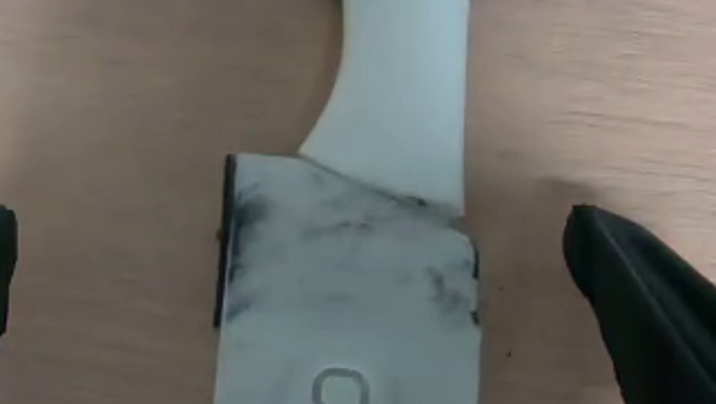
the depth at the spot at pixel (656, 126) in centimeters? 15.9 cm.
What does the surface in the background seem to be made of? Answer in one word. Wood
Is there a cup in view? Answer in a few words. No, there's no cup.
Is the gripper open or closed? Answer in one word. Open
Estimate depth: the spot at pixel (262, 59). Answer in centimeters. 15.1 cm.
